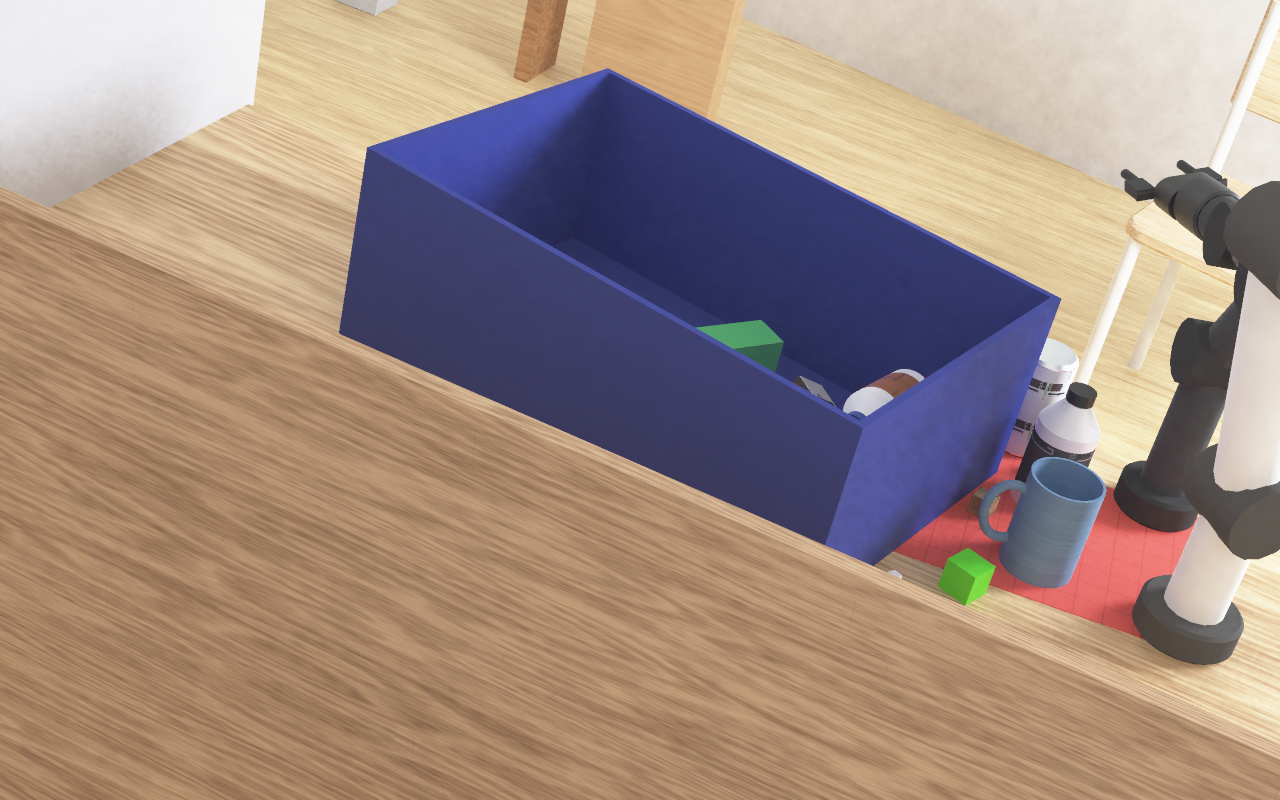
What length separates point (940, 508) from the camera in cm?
204.5

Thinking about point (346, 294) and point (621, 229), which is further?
point (621, 229)

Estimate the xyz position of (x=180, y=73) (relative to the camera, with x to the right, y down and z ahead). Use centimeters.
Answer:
(-54.0, -38.4, 234.1)

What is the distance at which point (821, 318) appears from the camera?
2.213 metres

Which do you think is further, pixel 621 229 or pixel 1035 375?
pixel 621 229

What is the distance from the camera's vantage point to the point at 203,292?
1707 mm

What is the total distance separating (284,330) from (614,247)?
0.734 metres

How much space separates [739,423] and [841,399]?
40.7cm

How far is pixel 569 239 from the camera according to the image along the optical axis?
2386 mm

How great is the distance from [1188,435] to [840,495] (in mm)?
494

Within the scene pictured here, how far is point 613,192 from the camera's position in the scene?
2332 millimetres

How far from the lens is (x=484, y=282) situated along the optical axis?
195.6 cm

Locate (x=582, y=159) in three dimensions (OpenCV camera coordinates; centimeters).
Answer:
(-6.7, -28.1, 232.3)

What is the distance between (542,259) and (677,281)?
440mm

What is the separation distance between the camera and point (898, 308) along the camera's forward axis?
2148 mm

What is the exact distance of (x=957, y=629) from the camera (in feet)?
5.046

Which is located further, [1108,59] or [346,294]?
[1108,59]

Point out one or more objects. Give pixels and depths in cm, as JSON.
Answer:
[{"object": "mug", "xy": [1047, 521], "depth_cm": 194.7}]
